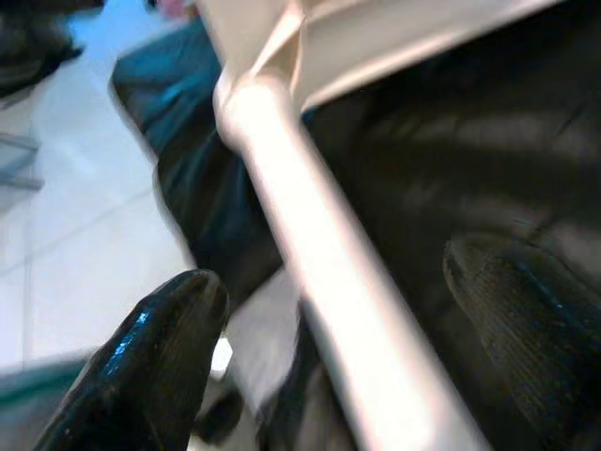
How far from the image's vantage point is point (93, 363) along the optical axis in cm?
6.4

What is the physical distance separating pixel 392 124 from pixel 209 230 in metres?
0.156

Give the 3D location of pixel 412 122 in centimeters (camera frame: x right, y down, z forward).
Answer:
(8.4, -7.3, 28.6)

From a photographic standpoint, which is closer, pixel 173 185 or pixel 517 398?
pixel 517 398

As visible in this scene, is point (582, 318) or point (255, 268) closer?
point (582, 318)

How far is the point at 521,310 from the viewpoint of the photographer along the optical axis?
0.071 meters

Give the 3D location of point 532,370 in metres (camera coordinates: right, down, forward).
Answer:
(0.042, 0.028, 0.069)

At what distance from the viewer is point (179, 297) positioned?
81 millimetres

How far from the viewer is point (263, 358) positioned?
0.618 ft

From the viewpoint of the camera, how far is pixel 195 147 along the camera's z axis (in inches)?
12.52

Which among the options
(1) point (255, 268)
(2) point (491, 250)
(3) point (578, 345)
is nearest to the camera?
(3) point (578, 345)

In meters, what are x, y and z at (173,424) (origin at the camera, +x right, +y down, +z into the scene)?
(-0.024, 0.038, 0.070)

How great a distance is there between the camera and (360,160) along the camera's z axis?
26.5cm

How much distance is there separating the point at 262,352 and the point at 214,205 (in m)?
0.119

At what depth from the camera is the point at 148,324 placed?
70mm

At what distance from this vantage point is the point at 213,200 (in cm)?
27.4

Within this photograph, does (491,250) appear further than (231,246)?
No

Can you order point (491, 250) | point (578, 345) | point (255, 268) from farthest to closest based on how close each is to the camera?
point (255, 268)
point (491, 250)
point (578, 345)

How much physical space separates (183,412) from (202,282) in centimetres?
2.9

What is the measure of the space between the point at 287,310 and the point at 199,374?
0.120 metres

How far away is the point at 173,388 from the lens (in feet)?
0.230

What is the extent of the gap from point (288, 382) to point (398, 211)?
0.119 m
